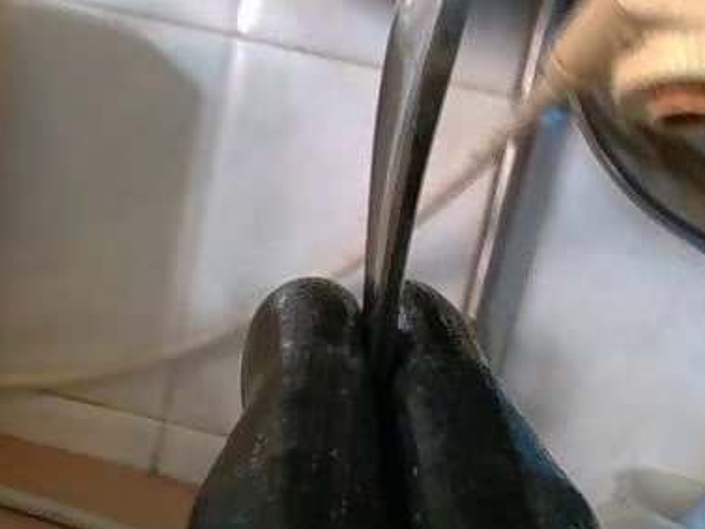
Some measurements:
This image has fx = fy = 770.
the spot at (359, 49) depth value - 16.5 in
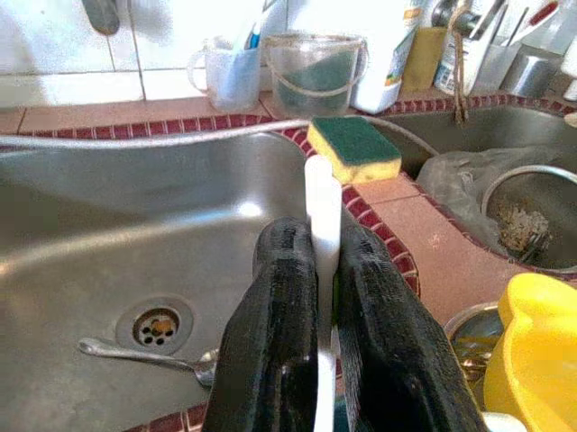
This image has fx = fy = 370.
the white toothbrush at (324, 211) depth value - 3.4 in
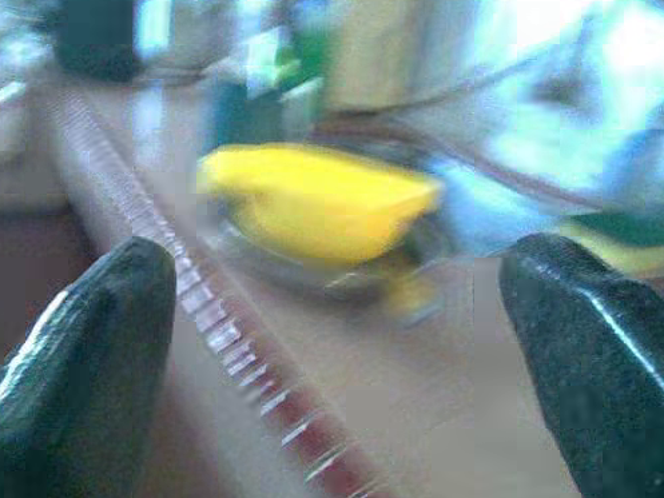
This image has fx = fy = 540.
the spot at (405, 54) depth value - 35.9 in
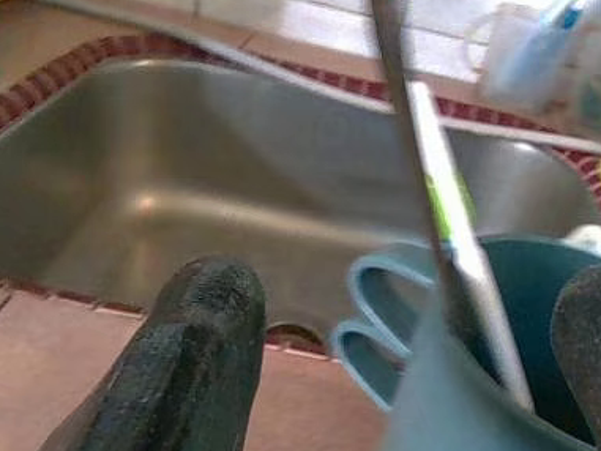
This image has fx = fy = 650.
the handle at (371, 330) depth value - 7.8 in
